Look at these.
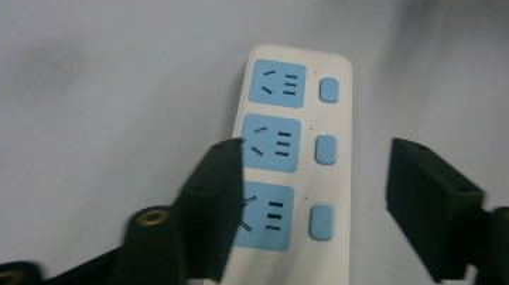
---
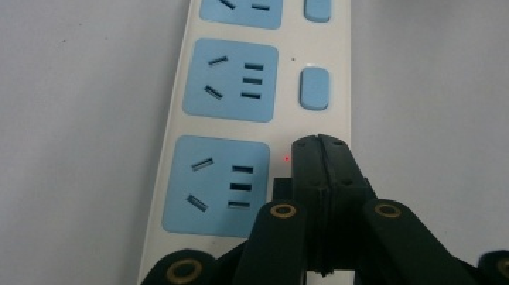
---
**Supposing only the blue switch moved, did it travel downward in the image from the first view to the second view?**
No

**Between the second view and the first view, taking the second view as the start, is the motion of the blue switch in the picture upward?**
No

